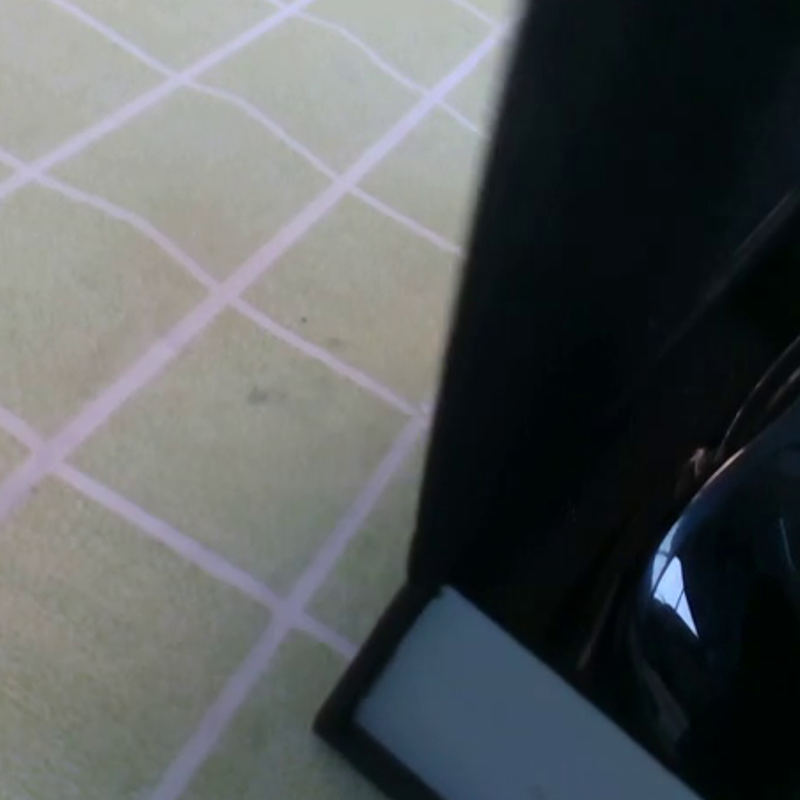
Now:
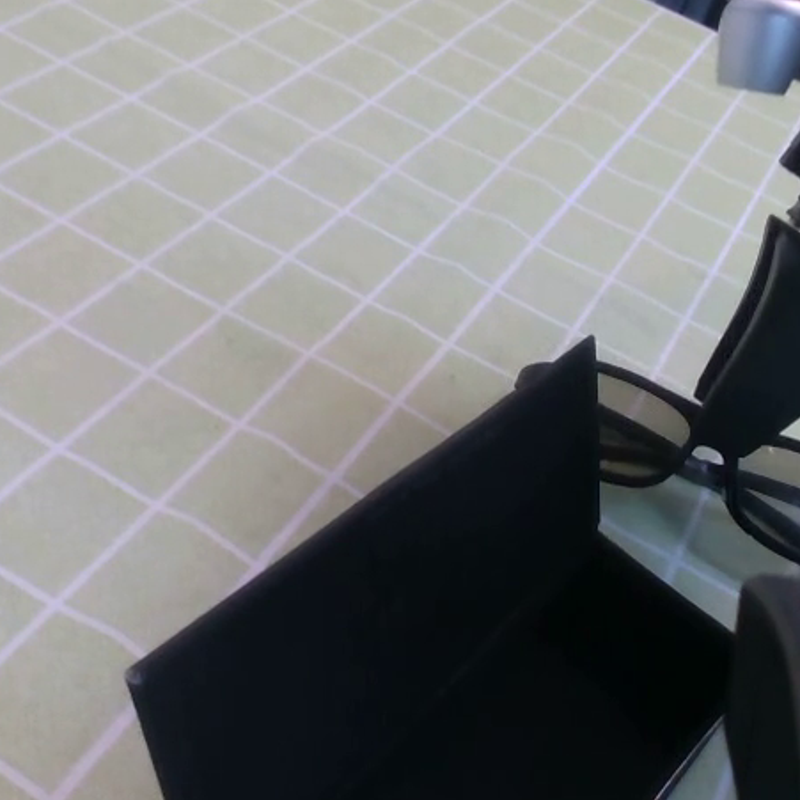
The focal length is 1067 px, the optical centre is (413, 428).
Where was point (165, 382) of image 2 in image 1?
out of view
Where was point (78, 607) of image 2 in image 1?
[71, 181]
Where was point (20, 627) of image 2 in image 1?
out of view
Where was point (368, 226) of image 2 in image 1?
out of view
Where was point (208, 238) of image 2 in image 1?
out of view
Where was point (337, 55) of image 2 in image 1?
out of view
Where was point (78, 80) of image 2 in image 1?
out of view
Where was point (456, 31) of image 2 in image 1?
out of view
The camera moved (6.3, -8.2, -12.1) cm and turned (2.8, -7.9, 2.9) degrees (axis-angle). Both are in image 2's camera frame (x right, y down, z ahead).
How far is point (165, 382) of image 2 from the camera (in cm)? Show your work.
In image 1: out of view, so can't triangulate
Estimated depth ≈ 37.1 cm
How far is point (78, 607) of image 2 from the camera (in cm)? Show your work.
In image 1: (71, 181)
Lens distortion: small
Without the rotation = (71, 181) rotated by (-2.8, 7.9, -2.9) degrees = (220, 256)
Shift in y = 256 − 607 = -351 px
Pixels from centre = 256 − 428 = -172 px
Depth = (focal length × move down − pixels from centre × move ahead) / shift = (1067 × (-8.2) − (-172) × (-12.1)) / (-351) = (-8749.4 − 2081.2) / (-351) = -10830.6 / (-351) = 30.9 cm
